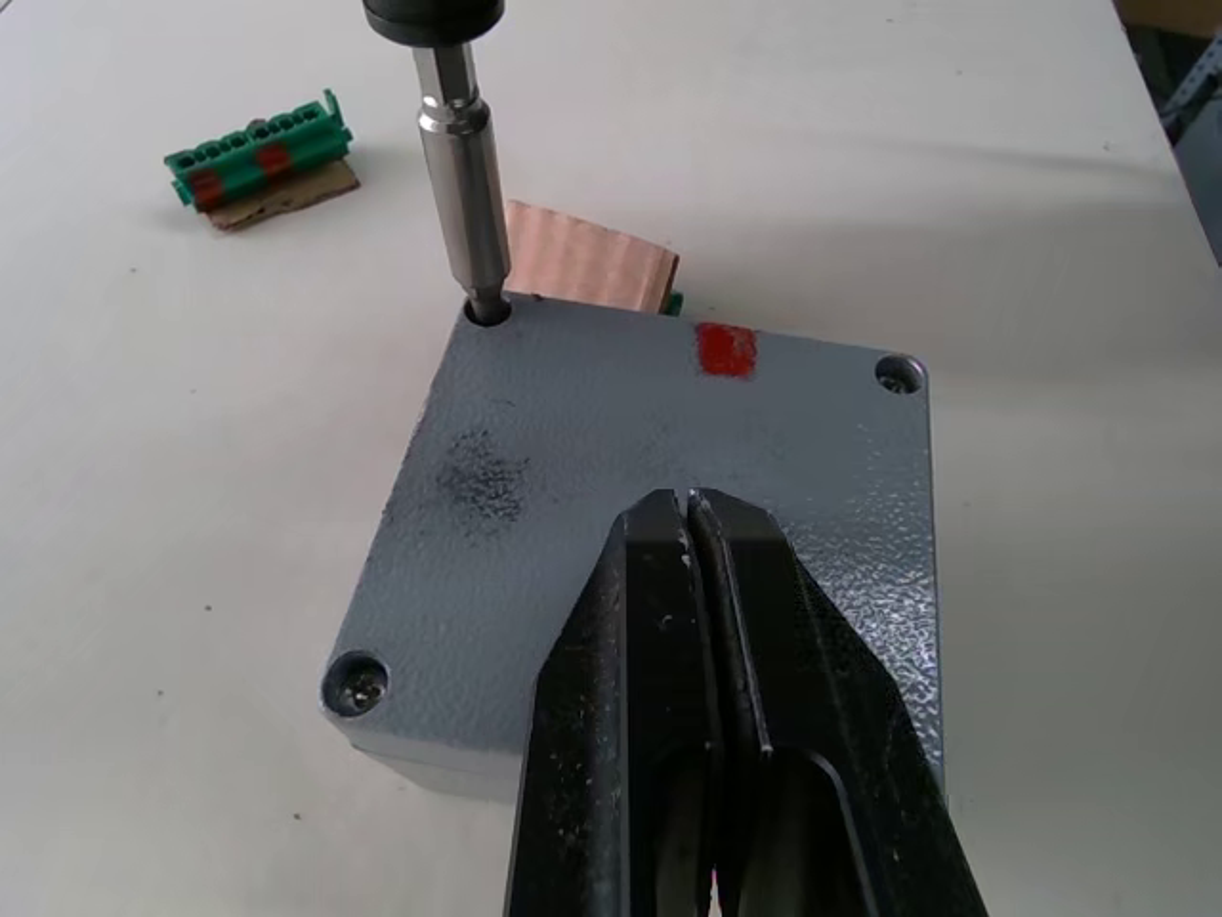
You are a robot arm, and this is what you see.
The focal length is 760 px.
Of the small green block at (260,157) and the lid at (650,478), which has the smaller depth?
The lid is closest.

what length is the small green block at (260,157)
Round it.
close to 5 cm

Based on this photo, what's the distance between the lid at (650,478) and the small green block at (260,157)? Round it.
approx 16 cm

